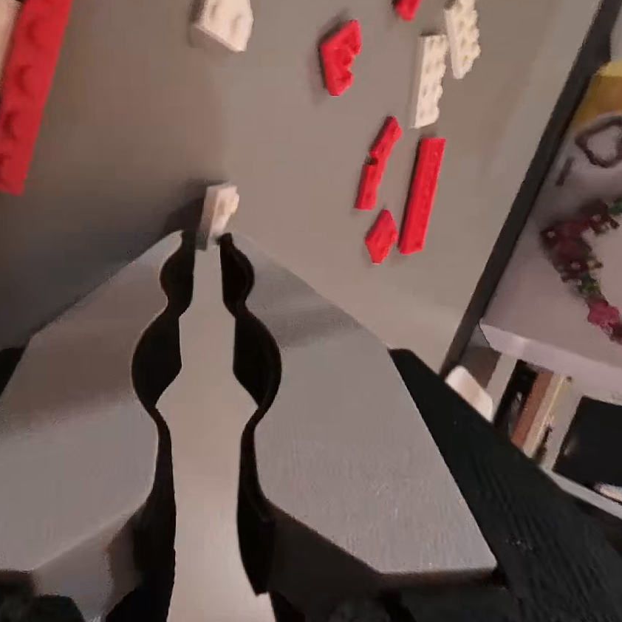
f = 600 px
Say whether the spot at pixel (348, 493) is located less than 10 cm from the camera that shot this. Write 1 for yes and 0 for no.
1

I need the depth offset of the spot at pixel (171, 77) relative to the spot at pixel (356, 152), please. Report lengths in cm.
-8.0 cm

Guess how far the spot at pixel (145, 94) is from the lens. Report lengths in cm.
12.6 cm

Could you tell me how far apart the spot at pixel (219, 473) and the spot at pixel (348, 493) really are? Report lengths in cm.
13.6 cm

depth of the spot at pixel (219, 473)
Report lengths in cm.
20.1 cm

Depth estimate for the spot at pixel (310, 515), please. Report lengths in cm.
7.2 cm

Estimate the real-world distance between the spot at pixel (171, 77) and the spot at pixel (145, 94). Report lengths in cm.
0.8 cm

